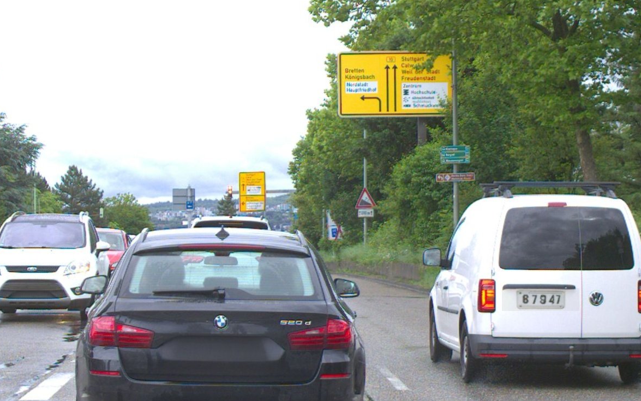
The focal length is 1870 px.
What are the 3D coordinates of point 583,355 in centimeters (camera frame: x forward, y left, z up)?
(1667, -234, -137)

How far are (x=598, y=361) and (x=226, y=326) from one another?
673 centimetres

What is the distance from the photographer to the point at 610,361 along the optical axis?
54.7 ft

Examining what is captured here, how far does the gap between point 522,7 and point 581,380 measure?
97.6 feet

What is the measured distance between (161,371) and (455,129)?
140ft

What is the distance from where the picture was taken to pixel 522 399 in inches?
652

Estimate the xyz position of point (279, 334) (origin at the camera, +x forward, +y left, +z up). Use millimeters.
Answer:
(10785, 238, -766)

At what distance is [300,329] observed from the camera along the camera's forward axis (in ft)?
35.1

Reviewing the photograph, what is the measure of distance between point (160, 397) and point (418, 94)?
4747cm

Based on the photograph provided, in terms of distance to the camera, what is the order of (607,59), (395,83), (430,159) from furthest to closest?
(395,83)
(430,159)
(607,59)

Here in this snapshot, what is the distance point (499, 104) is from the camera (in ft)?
173

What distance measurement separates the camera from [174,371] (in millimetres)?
10768

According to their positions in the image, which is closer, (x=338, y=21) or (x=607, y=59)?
(x=607, y=59)

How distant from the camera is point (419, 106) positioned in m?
57.8

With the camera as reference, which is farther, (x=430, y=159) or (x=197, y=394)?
(x=430, y=159)

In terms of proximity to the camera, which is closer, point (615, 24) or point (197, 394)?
point (197, 394)

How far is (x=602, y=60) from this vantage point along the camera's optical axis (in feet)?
141

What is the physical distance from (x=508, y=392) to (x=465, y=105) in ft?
136

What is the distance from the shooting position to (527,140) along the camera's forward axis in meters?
52.2

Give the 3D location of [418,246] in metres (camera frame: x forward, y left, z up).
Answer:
(62.45, -3.26, -1.55)

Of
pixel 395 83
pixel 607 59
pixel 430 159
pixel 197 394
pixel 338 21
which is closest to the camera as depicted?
pixel 197 394

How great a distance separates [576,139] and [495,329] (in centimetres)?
3053

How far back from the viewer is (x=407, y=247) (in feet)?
220
